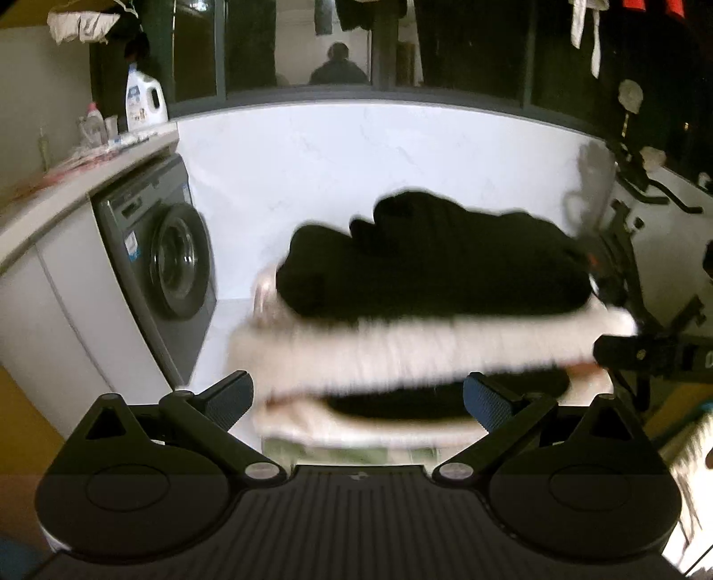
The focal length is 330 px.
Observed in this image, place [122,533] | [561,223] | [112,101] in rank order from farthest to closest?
[561,223] > [112,101] > [122,533]

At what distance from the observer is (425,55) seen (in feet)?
3.87

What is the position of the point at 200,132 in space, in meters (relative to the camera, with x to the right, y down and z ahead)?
(-0.672, -0.692, 1.189)

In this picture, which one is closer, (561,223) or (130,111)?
(130,111)

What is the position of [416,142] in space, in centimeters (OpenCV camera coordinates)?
(25.3, -64.7, 129.6)

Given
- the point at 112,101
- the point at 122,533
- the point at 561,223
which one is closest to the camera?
the point at 122,533

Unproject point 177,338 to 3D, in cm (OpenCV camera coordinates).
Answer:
(-69.4, 17.0, 113.7)

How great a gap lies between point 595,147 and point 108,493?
1.98 metres

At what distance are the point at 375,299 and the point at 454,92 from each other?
143.0 centimetres

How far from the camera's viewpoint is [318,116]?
3.965 feet

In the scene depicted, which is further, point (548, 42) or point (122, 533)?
point (548, 42)

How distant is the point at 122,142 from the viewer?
0.92 meters

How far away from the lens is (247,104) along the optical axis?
120.5cm

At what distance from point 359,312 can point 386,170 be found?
1.23 meters

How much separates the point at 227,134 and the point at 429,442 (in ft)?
4.49

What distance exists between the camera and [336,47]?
1149mm

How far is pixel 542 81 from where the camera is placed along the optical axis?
1197 mm

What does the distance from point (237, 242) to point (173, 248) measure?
0.40 metres

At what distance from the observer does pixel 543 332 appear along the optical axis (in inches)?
10.68

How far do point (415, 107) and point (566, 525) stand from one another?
1446 millimetres

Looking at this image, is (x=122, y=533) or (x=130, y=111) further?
(x=130, y=111)

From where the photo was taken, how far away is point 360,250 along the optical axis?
28.8cm

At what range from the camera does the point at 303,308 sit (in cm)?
25.6
